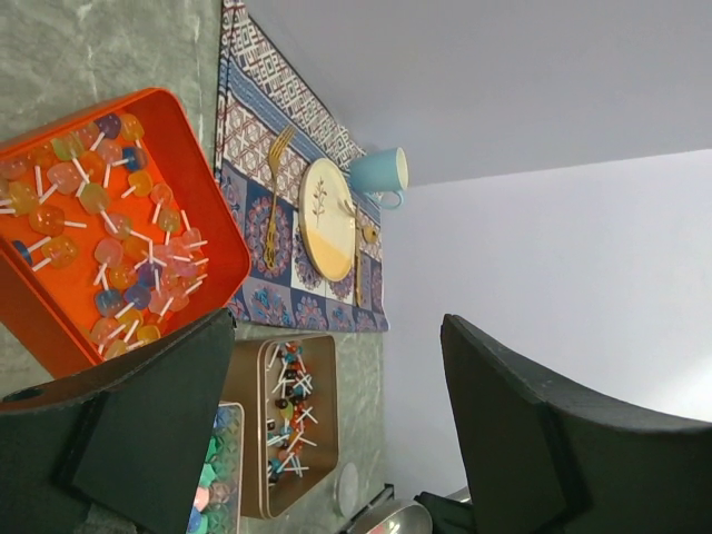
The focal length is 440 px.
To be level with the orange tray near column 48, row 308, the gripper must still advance 0.059 m.
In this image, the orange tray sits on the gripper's left.
